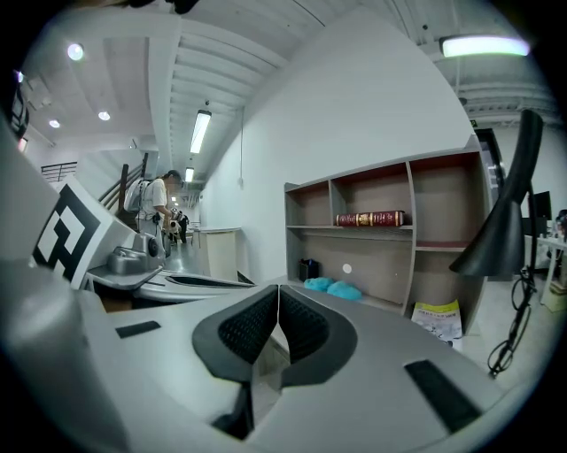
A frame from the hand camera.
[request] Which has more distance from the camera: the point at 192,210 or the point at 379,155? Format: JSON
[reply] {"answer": "point at 192,210"}
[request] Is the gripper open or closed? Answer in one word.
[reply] Closed
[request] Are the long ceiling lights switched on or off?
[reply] The long ceiling lights are switched on.
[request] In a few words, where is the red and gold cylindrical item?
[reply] On the middle shelf
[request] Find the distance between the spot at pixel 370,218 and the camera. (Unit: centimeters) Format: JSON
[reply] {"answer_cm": 37.3}
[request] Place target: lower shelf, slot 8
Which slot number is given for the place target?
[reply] The place target is slot 8.
